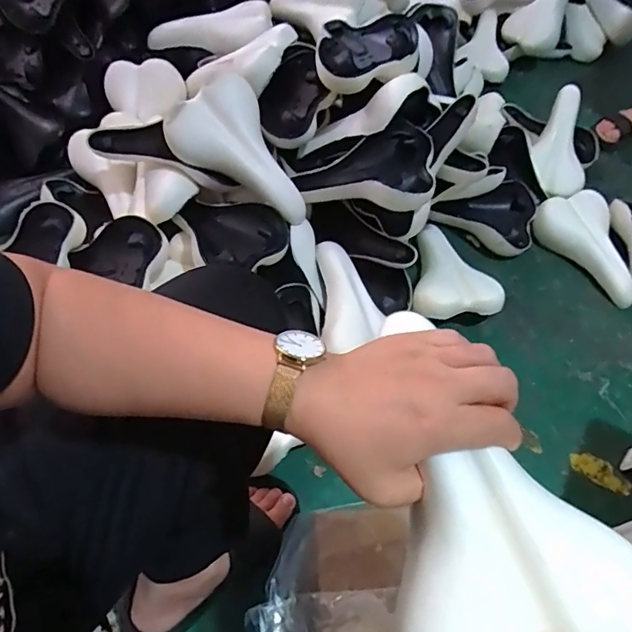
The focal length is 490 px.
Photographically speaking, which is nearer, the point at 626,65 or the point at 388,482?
the point at 388,482

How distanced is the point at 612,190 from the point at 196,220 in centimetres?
89.8

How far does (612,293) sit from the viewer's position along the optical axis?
0.939 meters

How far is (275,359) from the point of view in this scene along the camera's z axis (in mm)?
289

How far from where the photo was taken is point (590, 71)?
1.352 m

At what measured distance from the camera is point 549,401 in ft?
2.706

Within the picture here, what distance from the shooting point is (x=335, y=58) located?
745 millimetres

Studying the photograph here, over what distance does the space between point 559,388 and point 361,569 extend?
541 millimetres

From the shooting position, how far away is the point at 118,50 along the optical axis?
0.895 metres

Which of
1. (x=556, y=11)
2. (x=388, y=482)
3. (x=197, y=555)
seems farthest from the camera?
(x=556, y=11)

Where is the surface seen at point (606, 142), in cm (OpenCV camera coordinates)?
(69.1, -41.4, 116.1)

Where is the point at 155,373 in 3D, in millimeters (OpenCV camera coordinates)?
(-97, 35, 295)

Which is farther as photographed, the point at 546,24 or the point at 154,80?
the point at 546,24

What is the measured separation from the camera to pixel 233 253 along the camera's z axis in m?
0.782

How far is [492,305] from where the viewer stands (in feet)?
2.796

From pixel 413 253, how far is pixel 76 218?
0.560 m

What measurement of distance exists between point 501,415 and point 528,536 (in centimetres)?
7.1

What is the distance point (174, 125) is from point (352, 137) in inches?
11.25

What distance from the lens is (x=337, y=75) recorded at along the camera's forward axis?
772 mm

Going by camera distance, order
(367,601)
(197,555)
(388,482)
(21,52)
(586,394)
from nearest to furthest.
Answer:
(388,482)
(367,601)
(197,555)
(586,394)
(21,52)

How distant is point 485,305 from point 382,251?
0.662ft

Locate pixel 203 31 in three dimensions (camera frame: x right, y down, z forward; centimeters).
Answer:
(-22.0, -55.4, 94.9)

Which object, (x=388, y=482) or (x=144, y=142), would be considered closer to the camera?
(x=388, y=482)
